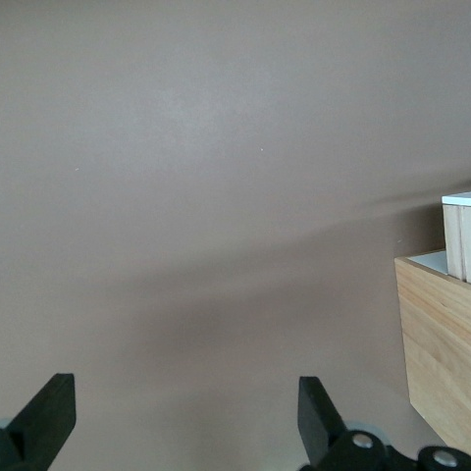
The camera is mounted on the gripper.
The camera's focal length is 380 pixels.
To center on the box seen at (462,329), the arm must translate right.
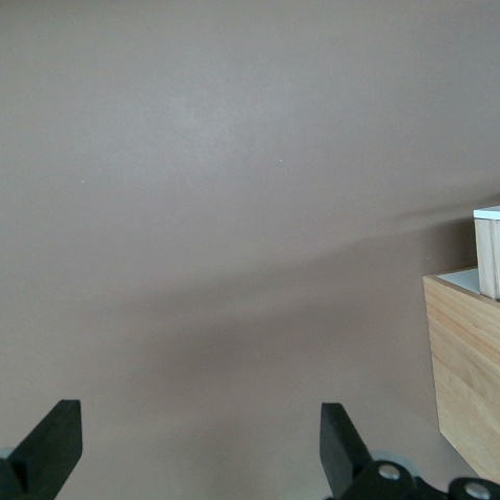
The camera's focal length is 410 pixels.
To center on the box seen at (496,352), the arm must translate right.
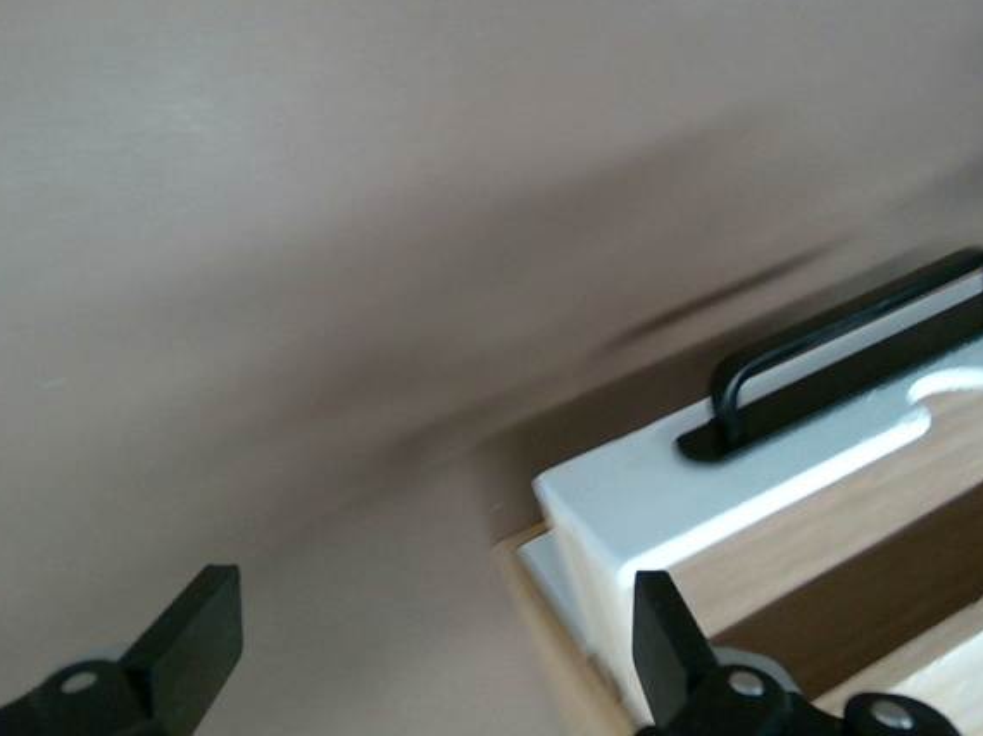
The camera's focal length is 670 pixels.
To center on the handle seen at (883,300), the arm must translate right.
